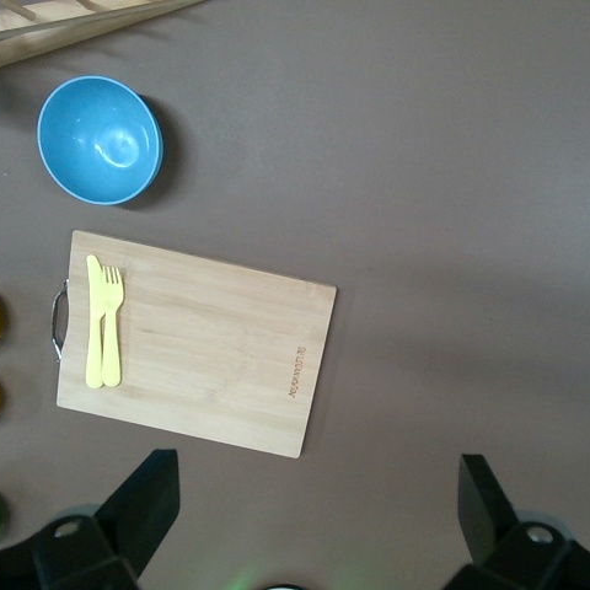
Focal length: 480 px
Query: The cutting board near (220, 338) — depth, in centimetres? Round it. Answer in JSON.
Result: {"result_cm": 60}
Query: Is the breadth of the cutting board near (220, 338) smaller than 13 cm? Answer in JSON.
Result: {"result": false}
